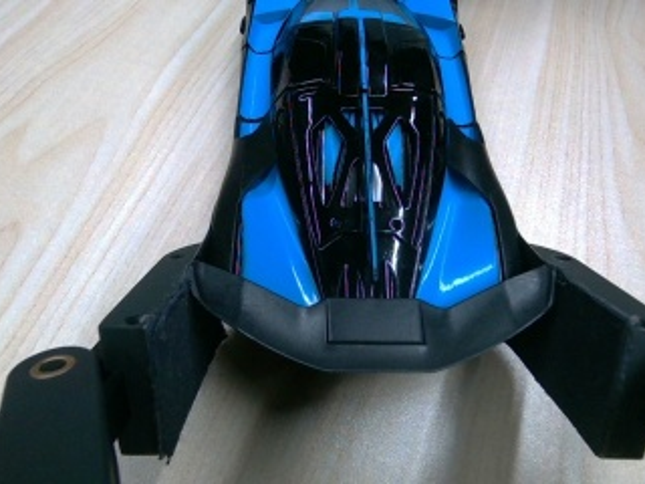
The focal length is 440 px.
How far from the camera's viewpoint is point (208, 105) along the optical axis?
0.475 ft

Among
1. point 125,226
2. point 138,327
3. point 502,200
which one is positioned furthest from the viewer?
point 125,226

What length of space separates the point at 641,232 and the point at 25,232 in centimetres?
17.4

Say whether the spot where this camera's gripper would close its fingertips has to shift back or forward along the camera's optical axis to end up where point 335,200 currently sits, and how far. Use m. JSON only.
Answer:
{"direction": "back", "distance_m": 0.030}

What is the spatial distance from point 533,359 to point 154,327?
69 millimetres

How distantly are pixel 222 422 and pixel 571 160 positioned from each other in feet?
0.411

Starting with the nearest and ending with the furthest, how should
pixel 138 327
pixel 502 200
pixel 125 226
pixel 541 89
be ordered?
pixel 138 327, pixel 502 200, pixel 125 226, pixel 541 89

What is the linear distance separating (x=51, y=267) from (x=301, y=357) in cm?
8.5

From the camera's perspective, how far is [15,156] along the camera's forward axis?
0.134m

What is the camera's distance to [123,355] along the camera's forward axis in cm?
6.2

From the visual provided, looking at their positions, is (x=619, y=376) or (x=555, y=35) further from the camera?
(x=555, y=35)

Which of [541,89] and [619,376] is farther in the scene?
[541,89]

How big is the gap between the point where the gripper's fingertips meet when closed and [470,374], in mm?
36

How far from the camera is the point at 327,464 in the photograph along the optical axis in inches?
3.76

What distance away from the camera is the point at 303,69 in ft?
0.315

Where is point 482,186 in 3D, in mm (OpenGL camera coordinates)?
(32, 11, -86)

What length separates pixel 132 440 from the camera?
66mm

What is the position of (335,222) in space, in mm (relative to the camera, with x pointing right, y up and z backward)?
(2, 4, -82)

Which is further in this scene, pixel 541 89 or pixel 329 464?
pixel 541 89

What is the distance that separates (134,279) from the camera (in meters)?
0.116

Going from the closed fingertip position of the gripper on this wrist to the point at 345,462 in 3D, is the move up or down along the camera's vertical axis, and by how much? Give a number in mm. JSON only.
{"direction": "down", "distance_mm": 41}

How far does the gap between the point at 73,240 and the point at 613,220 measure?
0.502 feet

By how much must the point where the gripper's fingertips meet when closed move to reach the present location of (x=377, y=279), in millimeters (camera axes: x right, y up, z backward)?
(0, 1, 36)

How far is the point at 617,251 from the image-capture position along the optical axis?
12.0 centimetres

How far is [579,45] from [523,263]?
12.3 centimetres

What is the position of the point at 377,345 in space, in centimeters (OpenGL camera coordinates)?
(0.9, -1.6, -6.9)

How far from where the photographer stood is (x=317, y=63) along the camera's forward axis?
9.6cm
